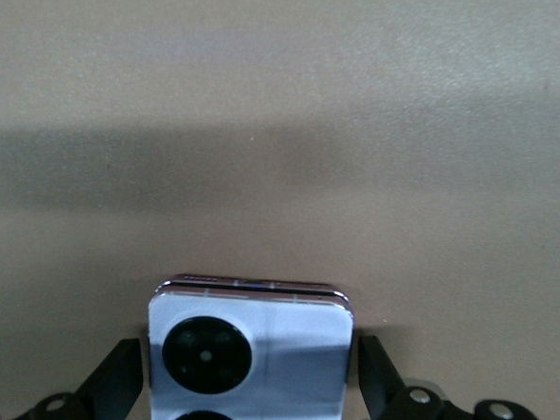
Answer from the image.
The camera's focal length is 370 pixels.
Compared with the spot at x=21, y=394, is the spot at x=229, y=301 closer to the camera? (Y/N)
Answer:
Y.
If you measured straight from the phone near x=251, y=365 to the spot at x=229, y=301 with a ruler, what would you get (inches)? Leave out the unit.
Answer:
1.0
i need the depth for the spot at x=88, y=385
[inches] Leave out the unit.
Answer:
4.5
How far is the spot at x=21, y=394 away from the spot at x=86, y=92 (inches)? Leave out the unit.
Answer:
5.0
Find the distance between the spot at x=124, y=350 and the spot at x=440, y=131. [inches] Leave out the unit.
Answer:
5.4
What is the distance between the camera and the spot at x=124, y=350 (inches)? Leave out the unit.
Answer:
5.3
What is the distance between the camera and the phone near x=251, y=365 (inches)? Leave out the unit.
Answer:
5.1
Say the depth of the spot at x=268, y=262. [inches] Leave out the unit.
Answer:
5.4
